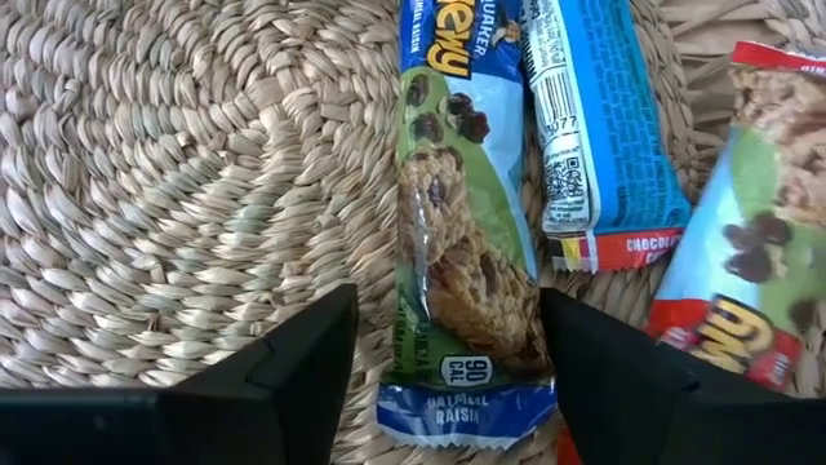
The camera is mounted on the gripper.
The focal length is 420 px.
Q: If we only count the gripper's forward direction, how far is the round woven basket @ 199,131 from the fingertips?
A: ~0.031 m
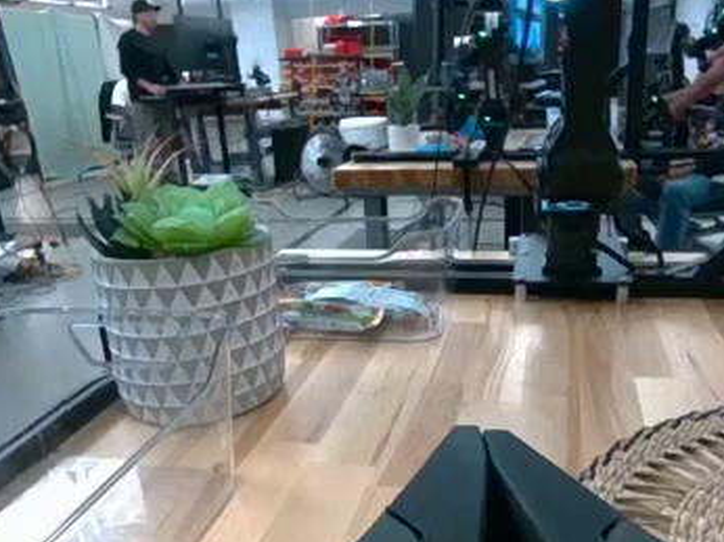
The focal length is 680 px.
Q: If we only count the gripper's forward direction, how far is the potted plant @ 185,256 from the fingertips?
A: ~0.366 m
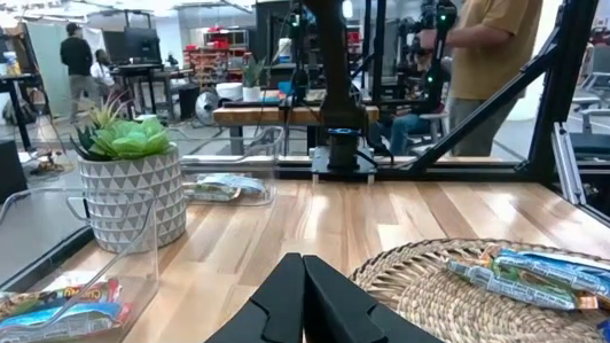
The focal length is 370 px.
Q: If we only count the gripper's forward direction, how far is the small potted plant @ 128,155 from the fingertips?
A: ~0.357 m
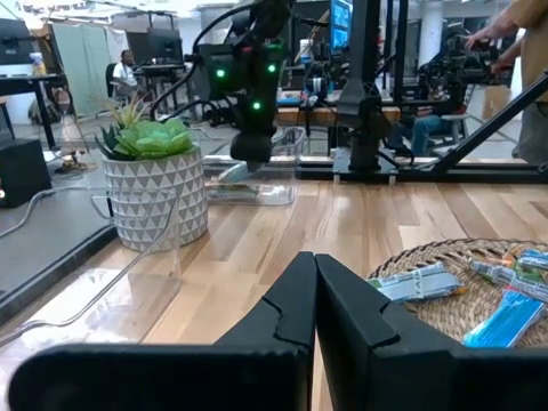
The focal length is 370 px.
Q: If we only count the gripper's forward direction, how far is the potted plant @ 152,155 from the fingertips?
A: ~0.360 m
